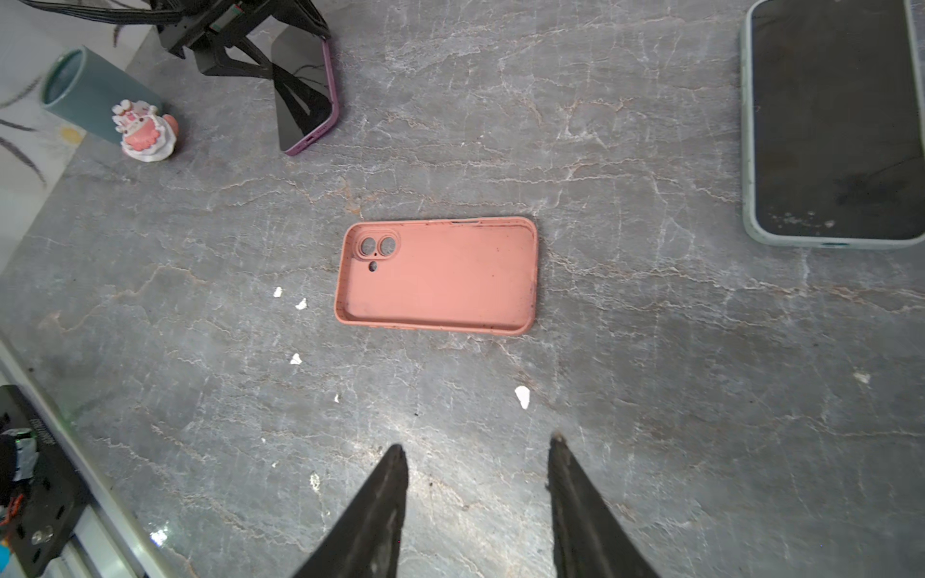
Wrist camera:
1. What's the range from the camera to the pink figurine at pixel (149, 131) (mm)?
350
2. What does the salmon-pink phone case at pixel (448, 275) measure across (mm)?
77
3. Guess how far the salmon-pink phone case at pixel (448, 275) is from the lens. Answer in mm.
234
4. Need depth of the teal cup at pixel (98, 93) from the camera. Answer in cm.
34.6
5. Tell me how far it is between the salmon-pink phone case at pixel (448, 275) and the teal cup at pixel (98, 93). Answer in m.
0.437
